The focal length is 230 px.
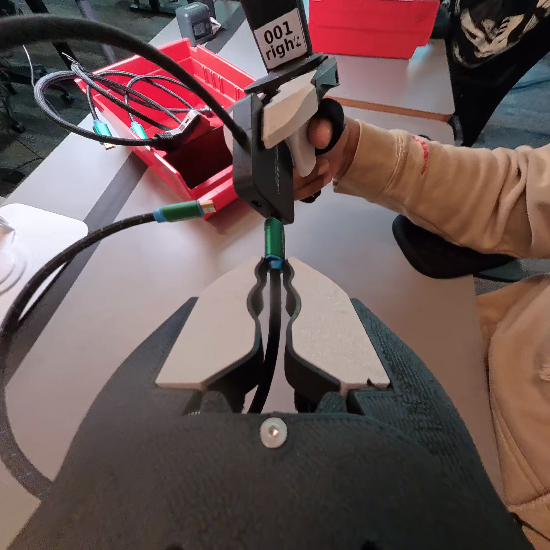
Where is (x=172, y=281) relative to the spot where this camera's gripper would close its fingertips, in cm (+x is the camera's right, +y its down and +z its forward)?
(-14.6, 1.8, 18.7)

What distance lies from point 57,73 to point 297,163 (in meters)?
0.350

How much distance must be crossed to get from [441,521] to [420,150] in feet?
1.081

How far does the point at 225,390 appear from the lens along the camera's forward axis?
2.65 inches

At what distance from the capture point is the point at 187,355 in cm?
7.1

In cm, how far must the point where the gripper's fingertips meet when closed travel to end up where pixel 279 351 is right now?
18.3

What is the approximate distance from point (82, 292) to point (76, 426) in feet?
0.544

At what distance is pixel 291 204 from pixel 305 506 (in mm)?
152

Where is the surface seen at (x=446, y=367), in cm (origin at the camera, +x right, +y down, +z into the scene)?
(21.4, 11.5, 28.8)

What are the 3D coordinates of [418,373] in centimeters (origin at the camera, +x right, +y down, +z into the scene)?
(4.1, 2.9, 6.7)

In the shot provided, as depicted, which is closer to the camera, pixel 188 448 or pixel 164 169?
pixel 188 448

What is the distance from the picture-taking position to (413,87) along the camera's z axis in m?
0.535

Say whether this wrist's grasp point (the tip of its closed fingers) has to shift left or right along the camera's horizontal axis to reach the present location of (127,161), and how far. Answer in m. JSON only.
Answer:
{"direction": "left", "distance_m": 0.276}

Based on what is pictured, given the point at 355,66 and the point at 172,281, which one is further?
the point at 355,66

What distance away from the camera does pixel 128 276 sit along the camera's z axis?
333 mm

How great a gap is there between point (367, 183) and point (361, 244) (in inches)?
4.19

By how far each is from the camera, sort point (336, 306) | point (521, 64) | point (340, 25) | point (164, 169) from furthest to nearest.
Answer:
point (521, 64) → point (340, 25) → point (164, 169) → point (336, 306)

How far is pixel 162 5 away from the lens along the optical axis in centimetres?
237.5

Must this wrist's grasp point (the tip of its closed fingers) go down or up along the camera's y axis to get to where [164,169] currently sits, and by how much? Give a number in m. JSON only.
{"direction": "up", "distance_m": 0.135}

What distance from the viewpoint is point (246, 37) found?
0.623 metres

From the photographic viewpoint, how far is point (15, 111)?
1599mm

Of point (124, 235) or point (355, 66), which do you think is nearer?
point (124, 235)

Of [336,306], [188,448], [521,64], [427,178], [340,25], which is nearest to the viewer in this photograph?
[188,448]

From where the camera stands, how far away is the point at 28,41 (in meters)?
0.054

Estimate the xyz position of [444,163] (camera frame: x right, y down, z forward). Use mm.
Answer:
(203, -134, 276)

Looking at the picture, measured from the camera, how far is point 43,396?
0.266 m
